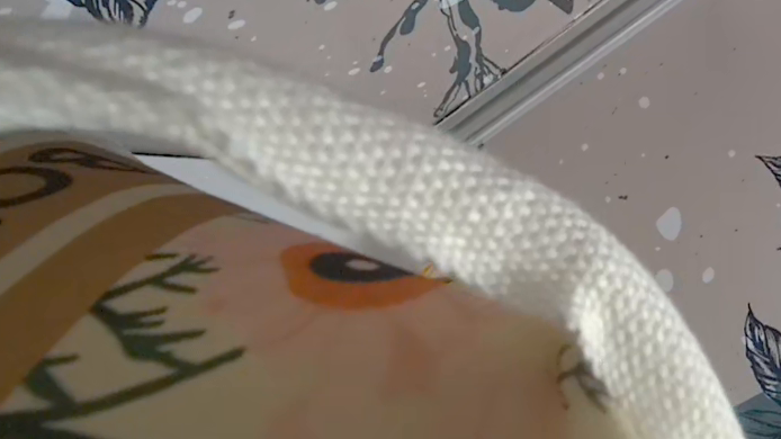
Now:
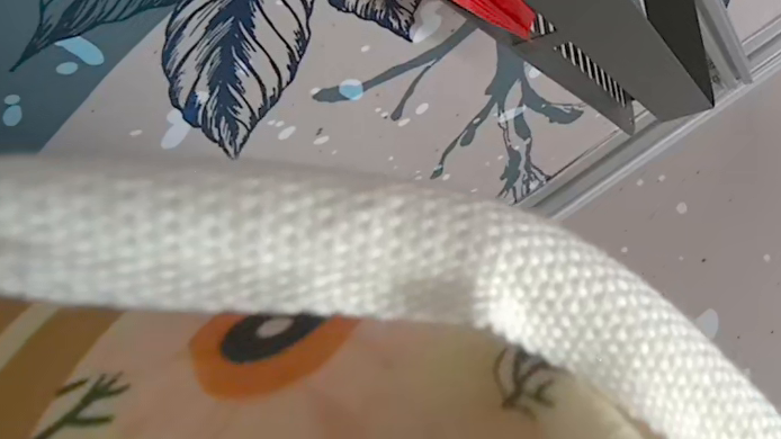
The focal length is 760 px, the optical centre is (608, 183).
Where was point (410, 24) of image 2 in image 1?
out of view
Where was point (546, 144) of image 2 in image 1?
[497, 35]
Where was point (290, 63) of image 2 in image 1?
out of view
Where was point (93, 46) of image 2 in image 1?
out of view
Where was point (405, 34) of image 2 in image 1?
out of view
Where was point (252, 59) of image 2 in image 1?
out of view
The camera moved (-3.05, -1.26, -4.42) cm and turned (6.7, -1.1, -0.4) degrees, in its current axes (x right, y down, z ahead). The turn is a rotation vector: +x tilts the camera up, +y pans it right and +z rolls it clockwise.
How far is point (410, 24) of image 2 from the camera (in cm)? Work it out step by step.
Match in image 1: out of view, so can't triangulate
Estimated depth ≈ 57.0 cm
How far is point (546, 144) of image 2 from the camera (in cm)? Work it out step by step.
Match in image 1: (497, 35)
Lens distortion: small, but non-square pixels can throw off triangulation
Estimated depth ≈ 88.4 cm
